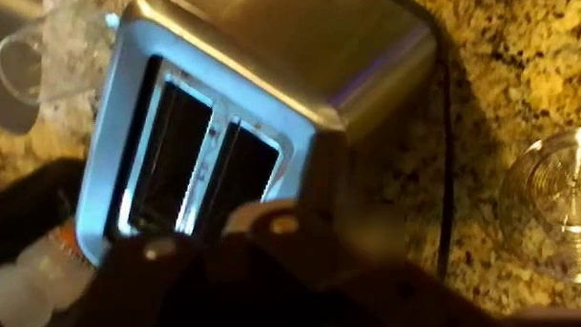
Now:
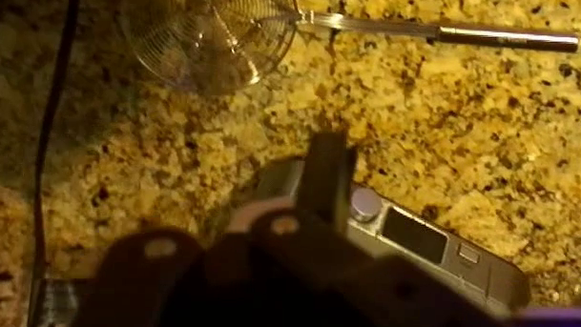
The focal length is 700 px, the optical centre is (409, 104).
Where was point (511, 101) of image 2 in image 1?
out of view
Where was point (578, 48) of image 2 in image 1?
out of view
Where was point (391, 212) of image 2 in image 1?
out of view
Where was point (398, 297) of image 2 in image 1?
on the gripper
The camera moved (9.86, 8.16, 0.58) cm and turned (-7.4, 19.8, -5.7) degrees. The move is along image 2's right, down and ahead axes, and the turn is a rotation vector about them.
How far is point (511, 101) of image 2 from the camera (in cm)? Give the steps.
In image 1: out of view, so can't triangulate
Depth ~ 63.7 cm
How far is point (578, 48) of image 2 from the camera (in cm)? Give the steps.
In image 1: out of view, so can't triangulate
Depth ~ 60.6 cm
